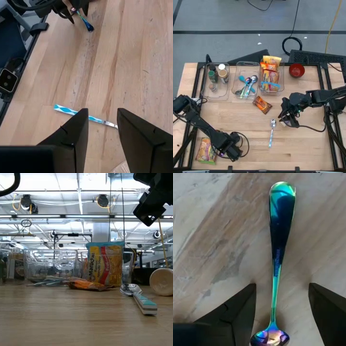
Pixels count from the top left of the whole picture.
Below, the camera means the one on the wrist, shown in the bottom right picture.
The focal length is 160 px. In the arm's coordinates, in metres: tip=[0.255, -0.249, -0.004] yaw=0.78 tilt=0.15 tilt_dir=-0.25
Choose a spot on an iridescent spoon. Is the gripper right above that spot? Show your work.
Iridescent spoon: pixel (275, 255)
Going straight down, the gripper lands at: (280, 287)
Gap right in the image ~ -0.004 m
Gap up in the image ~ 0.027 m
Image right, in the arm's axes = (cos(yaw), sin(yaw)) = (cos(0.78), sin(0.78)) = (0.711, 0.703)
Image up, in the arm's axes = (-sin(yaw), cos(yaw)) = (-0.703, 0.711)
Move = gap right * image right + gap up * image up = -0.004 * (0.711, 0.703) + 0.027 * (-0.703, 0.711) = (-0.022, 0.016) m
Goal = tip + move = (0.255, -0.249) + (-0.022, 0.016) = (0.233, -0.233) m
Length of the move = sqrt((-0.022)**2 + 0.016**2) = 0.027 m
Lined up (within 0.02 m)? 0.027 >= 0.02, so no
